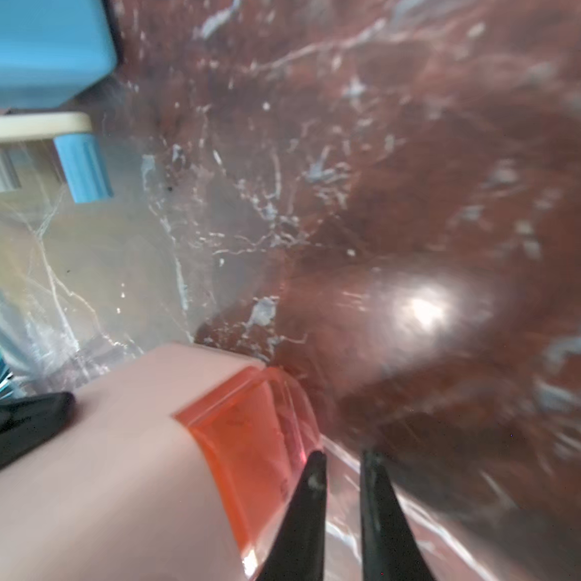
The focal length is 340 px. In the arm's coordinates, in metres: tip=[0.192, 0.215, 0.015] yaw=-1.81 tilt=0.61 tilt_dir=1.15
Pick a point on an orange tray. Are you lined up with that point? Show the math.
Orange tray: at (253, 447)
Where the gripper would land if it went straight down: (358, 447)
Error right in the picture ~ -0.022 m
Error up in the picture ~ 0.004 m
Picture right, in the arm's axes = (cos(yaw), sin(yaw)) = (cos(-1.81), sin(-1.81)) = (-0.237, -0.972)
Picture up, in the arm's axes = (-sin(yaw), cos(yaw)) = (0.972, -0.237)
Move = error right * picture right + error up * picture up = -0.022 * (-0.237, -0.972) + 0.004 * (0.972, -0.237) = (0.009, 0.020) m
New position = tip + move = (0.192, 0.215) + (0.009, 0.020) = (0.201, 0.235) m
Length of the move = sqrt(0.009**2 + 0.020**2) = 0.022 m
Lined up (within 0.02 m)? 0.022 >= 0.02, so no
